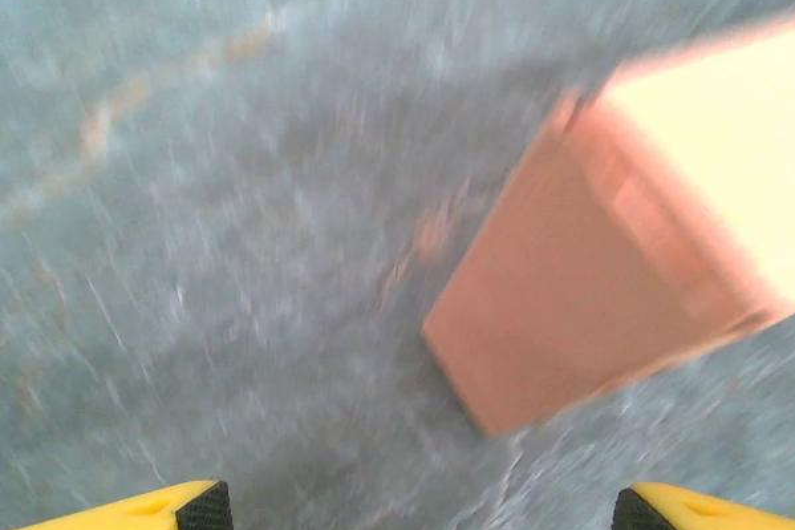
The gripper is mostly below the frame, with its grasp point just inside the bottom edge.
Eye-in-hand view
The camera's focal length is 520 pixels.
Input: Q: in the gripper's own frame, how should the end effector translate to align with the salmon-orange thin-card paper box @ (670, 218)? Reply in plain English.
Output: The move is 30 millimeters to the right and 55 millimeters up.
